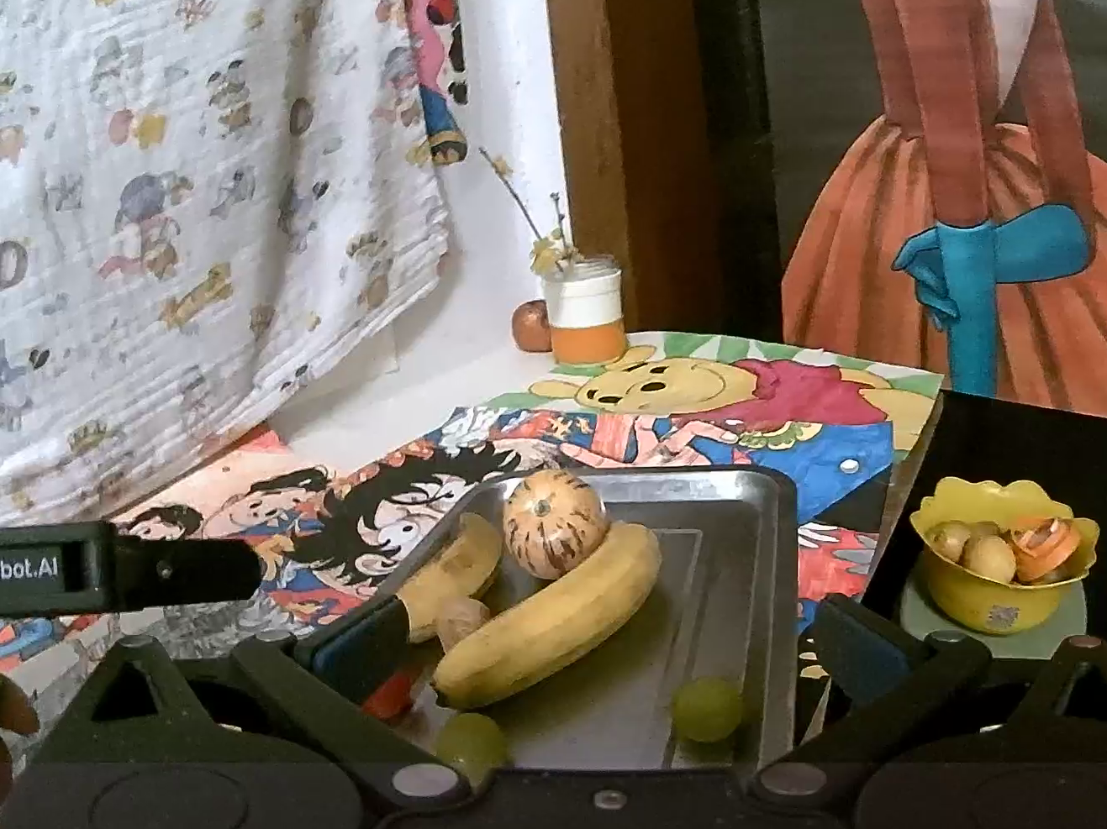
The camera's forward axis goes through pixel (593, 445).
Tell me the x, y and z of the green grape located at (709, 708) as seen from the camera, in meters, with x right, y down, z forward.
Answer: [0.034, 0.089, 0.201]
quick one: x, y, z of the jar from the camera in meters? axes x right, y down, z forward.
Answer: [-0.023, -0.124, 0.625]
